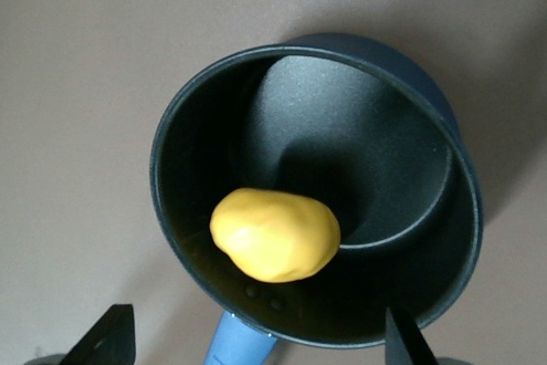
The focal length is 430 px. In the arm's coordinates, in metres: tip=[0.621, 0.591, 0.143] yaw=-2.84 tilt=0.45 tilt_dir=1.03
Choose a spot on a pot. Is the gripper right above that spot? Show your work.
Pot: at (361, 142)
Going straight down, the gripper lands at: (343, 173)
Error right in the image ≈ 0.011 m
Error up in the image ≈ 0.023 m
Image right, in the arm's axes = (cos(yaw), sin(yaw)) = (cos(-2.84), sin(-2.84)) = (-0.955, -0.297)
Image up, in the arm's axes = (-sin(yaw), cos(yaw)) = (0.297, -0.955)
Move = error right × image right + error up × image up = 0.011 × (-0.955, -0.297) + 0.023 × (0.297, -0.955) = (-0.004, -0.025) m
New position = tip + move = (0.621, 0.591) + (-0.004, -0.025) = (0.617, 0.566) m
Length of the move = √((-0.004)² + (-0.025)²) = 0.025 m
Lined up (within 0.02 m)? 0.025 ≥ 0.02, so no
